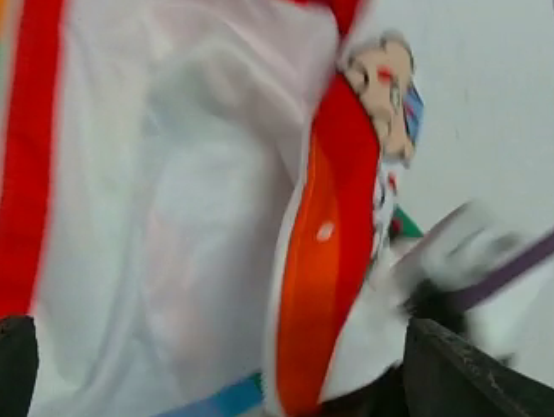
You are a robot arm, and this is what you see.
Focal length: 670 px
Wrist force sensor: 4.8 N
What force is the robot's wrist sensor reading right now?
The wrist force sensor reads 4.8 N.
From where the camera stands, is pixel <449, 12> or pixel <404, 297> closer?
Pixel <404, 297>.
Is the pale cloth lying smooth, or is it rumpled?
Rumpled, with loose folds
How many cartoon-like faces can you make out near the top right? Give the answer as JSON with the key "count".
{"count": 1}
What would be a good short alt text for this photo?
A blurry close-up of white fabric with red and orange strips and a cartoon face, seen between dark gripper fingers.
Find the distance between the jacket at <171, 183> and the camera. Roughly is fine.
Approximately 46cm.
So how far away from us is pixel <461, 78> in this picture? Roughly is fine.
Approximately 65cm.
